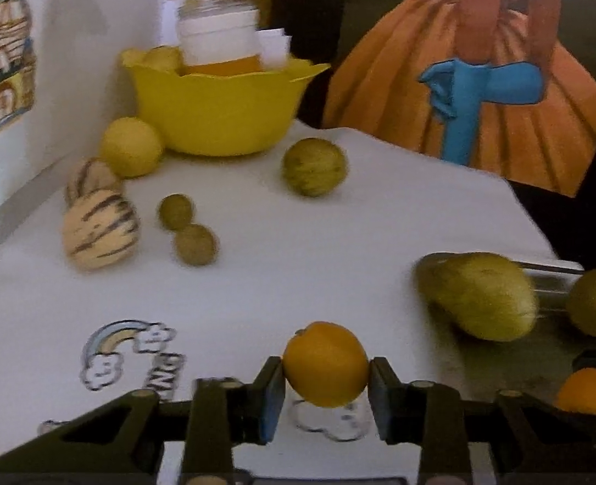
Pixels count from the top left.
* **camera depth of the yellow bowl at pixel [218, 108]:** 35.0 centimeters
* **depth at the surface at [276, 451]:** 16.4 centimeters
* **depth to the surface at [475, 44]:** 63.9 centimeters
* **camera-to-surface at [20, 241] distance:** 25.7 centimeters
